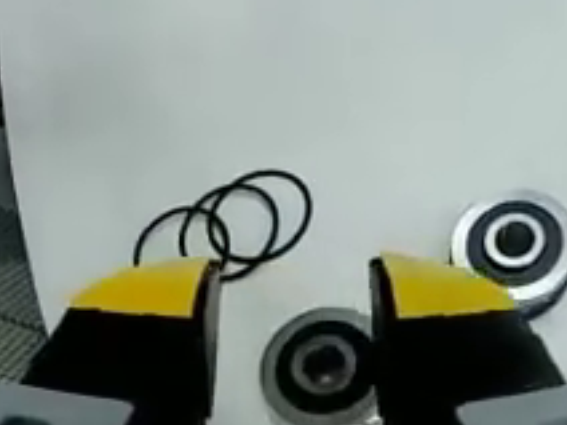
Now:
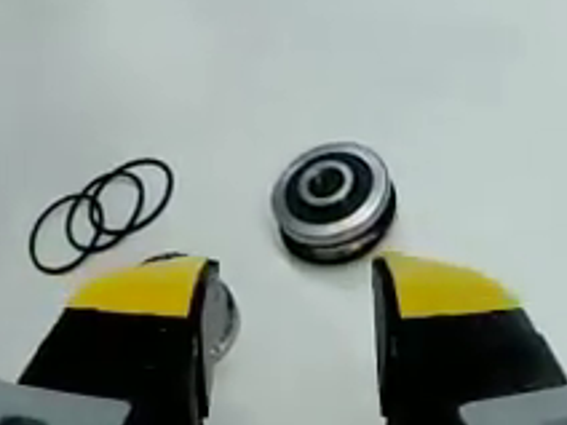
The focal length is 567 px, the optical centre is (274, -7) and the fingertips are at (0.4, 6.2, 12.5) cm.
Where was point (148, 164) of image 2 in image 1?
[275, 176]
